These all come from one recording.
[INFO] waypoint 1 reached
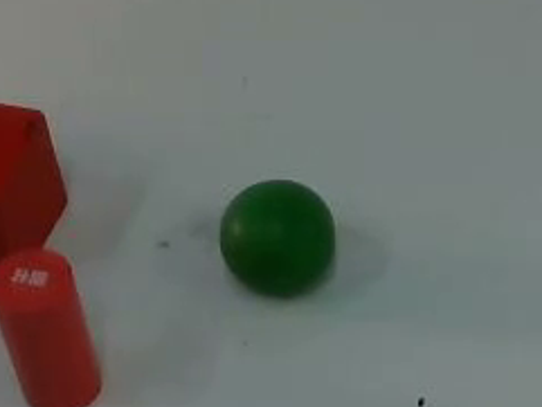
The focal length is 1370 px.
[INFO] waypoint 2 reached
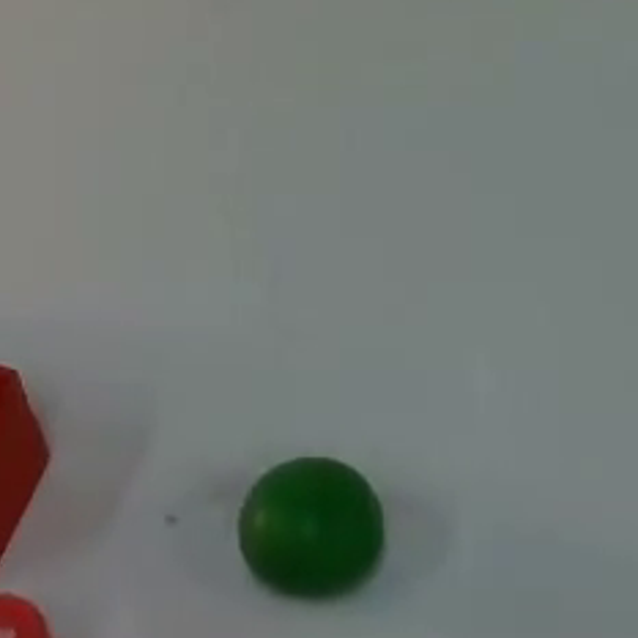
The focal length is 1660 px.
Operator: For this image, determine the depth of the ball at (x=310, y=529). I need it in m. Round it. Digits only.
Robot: 0.50
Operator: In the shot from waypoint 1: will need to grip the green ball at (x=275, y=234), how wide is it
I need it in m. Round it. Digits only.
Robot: 0.04
